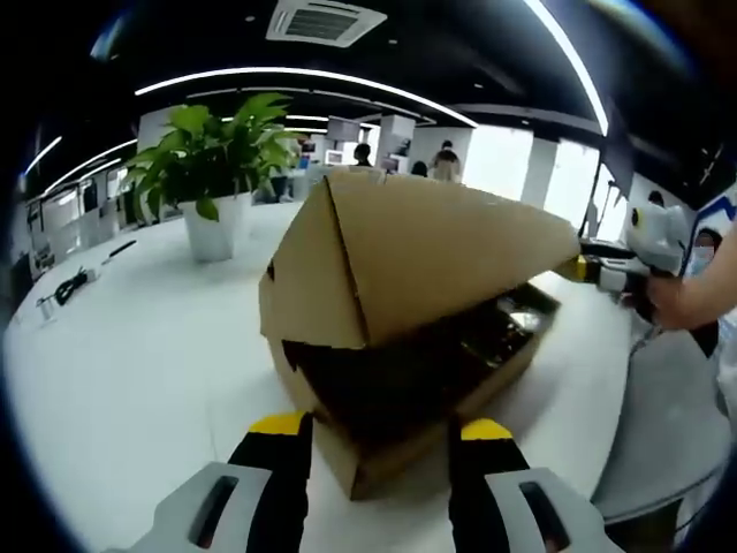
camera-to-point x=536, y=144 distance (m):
3.65
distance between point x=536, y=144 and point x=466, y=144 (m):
1.76
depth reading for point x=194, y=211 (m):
0.33
